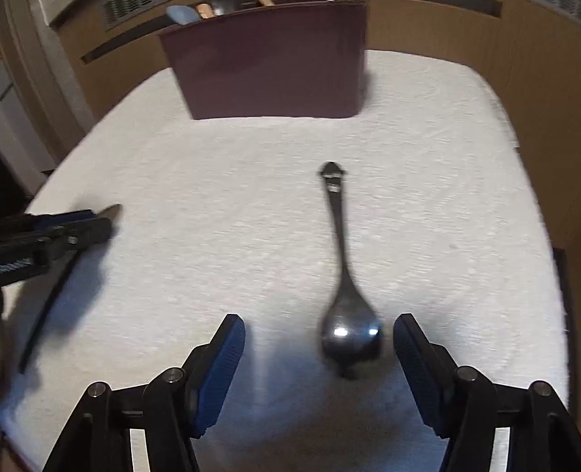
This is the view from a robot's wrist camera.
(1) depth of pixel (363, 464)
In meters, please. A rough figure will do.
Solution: 0.08 m
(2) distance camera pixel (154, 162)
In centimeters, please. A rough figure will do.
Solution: 23 cm
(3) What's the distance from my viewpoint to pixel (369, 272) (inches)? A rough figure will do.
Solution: 5 in
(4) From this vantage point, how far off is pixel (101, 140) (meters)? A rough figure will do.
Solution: 0.30 m
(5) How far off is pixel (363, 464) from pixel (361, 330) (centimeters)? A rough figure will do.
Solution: 6 cm
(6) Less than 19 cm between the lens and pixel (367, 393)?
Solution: yes
